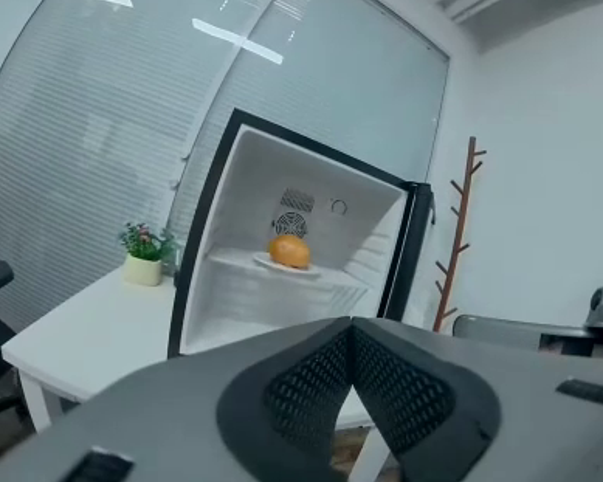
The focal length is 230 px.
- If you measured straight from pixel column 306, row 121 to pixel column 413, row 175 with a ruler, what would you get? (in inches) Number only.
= 23.6
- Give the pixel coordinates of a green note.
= not in frame
